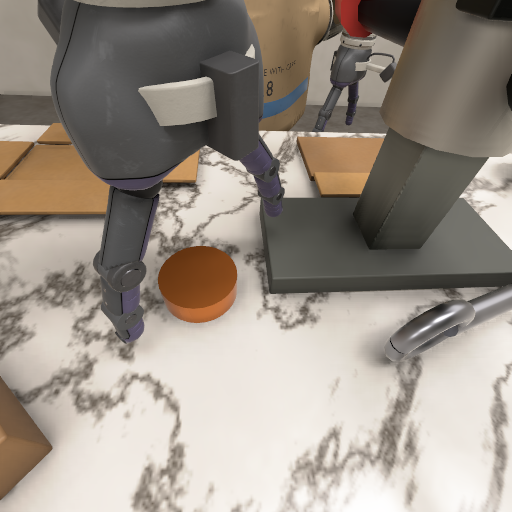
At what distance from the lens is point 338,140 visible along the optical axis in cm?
46.5

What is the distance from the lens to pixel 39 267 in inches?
10.65

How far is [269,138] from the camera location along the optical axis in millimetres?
476

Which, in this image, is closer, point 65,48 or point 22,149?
point 65,48

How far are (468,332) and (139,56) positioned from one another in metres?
0.314

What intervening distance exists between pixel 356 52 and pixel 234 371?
1.771 ft

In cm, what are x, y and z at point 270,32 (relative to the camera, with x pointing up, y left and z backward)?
(43.8, -2.8, -53.6)

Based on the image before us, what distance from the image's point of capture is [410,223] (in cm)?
25.1

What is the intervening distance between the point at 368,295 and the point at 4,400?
29.3cm

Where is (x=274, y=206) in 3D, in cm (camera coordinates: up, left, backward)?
(4.2, -1.6, -23.1)

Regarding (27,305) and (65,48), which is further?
(27,305)

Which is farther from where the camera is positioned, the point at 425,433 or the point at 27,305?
the point at 27,305

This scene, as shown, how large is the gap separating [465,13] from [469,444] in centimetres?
26.7

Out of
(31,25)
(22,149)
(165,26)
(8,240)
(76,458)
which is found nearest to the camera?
(165,26)

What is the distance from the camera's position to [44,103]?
249.4cm

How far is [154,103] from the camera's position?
88 mm

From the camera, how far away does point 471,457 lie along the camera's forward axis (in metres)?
0.188

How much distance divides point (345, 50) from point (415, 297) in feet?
1.457

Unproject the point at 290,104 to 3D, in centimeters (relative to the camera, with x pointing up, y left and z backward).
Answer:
(38.9, -8.9, -70.2)

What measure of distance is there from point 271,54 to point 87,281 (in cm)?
56.8

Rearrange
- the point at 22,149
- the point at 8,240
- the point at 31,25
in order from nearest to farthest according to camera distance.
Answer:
the point at 8,240, the point at 22,149, the point at 31,25

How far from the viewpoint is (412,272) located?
261mm

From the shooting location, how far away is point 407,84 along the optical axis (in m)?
0.181
